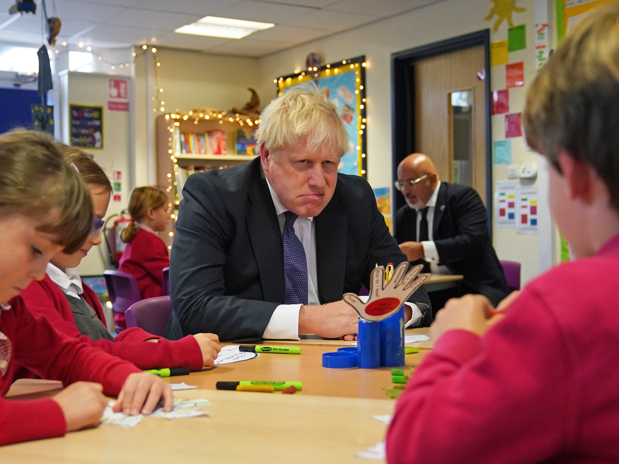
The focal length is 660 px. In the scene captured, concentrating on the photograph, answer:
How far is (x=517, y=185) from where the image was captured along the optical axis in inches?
195

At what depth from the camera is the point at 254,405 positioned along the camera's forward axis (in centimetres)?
106

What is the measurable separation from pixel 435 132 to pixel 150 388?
5.00 m

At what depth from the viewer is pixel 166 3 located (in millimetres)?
5461

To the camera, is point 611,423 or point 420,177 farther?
point 420,177

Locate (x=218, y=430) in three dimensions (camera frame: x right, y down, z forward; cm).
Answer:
(-13, 28, 93)

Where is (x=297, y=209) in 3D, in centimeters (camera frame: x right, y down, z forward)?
(-4, -7, 205)

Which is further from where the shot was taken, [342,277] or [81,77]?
[81,77]

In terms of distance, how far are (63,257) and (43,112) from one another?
12.7ft

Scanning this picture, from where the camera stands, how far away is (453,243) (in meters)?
4.02

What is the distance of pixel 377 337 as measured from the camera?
1388 mm

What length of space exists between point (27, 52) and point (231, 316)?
23.6 ft

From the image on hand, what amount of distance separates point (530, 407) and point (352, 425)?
40 cm

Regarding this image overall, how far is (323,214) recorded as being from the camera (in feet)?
7.04

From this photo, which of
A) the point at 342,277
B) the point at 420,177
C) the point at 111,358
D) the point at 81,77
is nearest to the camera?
the point at 111,358

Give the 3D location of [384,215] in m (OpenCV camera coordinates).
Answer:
(0.70, -0.16, 6.12)

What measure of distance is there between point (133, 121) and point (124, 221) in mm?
1114

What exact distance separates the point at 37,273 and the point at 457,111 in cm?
495

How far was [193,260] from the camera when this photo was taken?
6.18 feet

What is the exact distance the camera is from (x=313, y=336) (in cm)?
184

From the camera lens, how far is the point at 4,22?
6.10 metres

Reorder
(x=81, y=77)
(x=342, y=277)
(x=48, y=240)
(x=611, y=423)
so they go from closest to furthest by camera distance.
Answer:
(x=611, y=423)
(x=48, y=240)
(x=342, y=277)
(x=81, y=77)
